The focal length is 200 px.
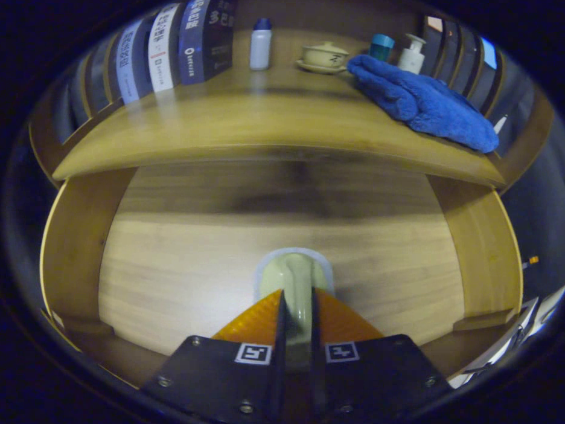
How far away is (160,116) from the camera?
137mm

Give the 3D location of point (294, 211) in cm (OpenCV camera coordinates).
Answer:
(1.3, 0.0, 22.5)

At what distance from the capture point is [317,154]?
0.373 ft

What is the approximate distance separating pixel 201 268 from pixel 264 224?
0.286ft

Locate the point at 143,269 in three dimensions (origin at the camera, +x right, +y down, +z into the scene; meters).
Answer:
(-0.164, 0.074, 0.178)

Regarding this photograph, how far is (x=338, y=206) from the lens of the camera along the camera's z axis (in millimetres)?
231

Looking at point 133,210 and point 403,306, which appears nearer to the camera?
point 403,306

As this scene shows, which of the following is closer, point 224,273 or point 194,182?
point 224,273

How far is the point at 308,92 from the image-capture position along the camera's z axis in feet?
0.56

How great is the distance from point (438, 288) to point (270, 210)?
241mm

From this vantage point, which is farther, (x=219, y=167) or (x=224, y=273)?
(x=219, y=167)

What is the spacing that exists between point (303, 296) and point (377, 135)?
149 mm

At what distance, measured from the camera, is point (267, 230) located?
212 millimetres

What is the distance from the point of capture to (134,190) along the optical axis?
0.24 metres

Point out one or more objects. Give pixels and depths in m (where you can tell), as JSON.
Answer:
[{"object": "books", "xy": [171, 43]}, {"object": "drawer", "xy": [199, 259], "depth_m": 0.191}, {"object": "countertop", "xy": [247, 123], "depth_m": 0.124}, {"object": "desk", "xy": [272, 123], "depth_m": 0.125}]

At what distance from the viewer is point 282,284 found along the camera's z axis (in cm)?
14.0

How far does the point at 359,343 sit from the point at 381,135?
156mm

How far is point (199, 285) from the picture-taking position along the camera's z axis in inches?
6.91
